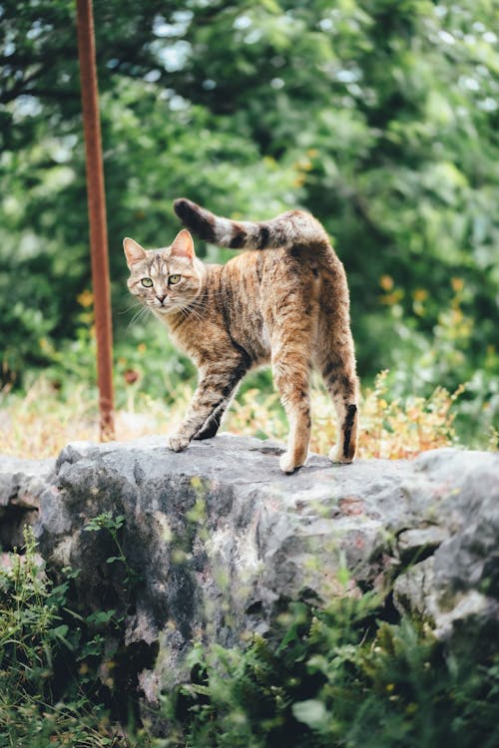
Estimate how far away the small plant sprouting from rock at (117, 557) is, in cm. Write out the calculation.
Endpoints: (93, 517), (136, 583)
Physical size: about 34.6 cm
Apparent size = sqrt((136 - 93)^2 + (583 - 517)^2) = 79 px
Focal length: about 760 px
Depth = focal length * physical size / apparent size = 760 * 34.6 / 79 = 332.9 cm
